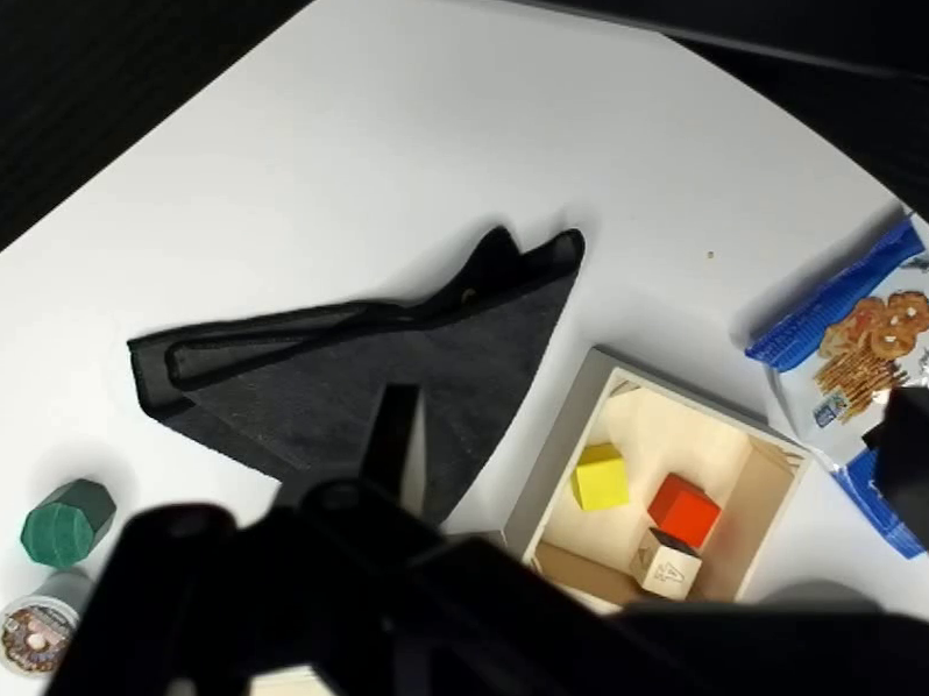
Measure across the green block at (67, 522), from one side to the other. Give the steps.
Real span ≈ 3.8 cm
Edge pixels: (44, 499), (93, 548)
Span in pixels = sqrt((93 - 44)^2 + (548 - 499)^2) = 69 px
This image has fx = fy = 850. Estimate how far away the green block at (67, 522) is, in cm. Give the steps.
Distance from the camera = focal length * real span / span in pixels = 850 * 3.8 / 69 = 46.8 cm
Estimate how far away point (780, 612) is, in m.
0.097
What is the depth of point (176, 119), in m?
0.492
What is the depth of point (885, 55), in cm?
51.5
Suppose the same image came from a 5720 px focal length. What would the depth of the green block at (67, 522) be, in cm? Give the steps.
Distance from the camera = focal length * real span / span in pixels = 5720 * 3.8 / 69 = 315.0 cm
